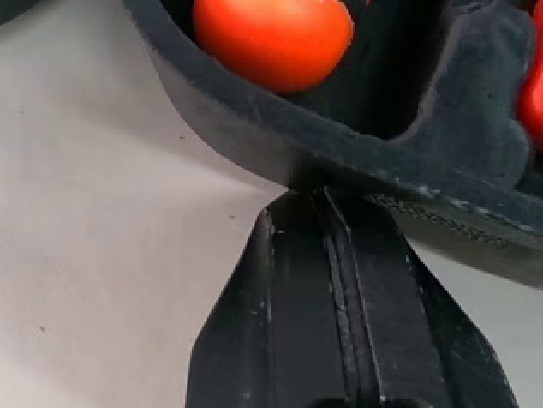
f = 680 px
What's the range from the camera to the spot at pixel (134, 360) (millimetres)?

Approximately 96 mm.

i need the depth for the spot at pixel (454, 18)
Report lengths in millimetres.

Approximately 92 mm.

Let me know the depth of the spot at pixel (119, 227). Report lengths in millimetres.

Approximately 101 mm.

What is the distance between the spot at pixel (513, 54) and the spot at pixel (119, 227), measured point to point (millimetres)?

Approximately 60 mm.

Can you tell how far the spot at pixel (401, 18) is from the camera (millimetres)?

Approximately 105 mm.

What's the camera depth reading for the spot at pixel (473, 52) (millimetres)?

Approximately 88 mm.

Please report the distance between the lens and the spot at pixel (513, 54). Report lengths in millimetres.

Approximately 88 mm.

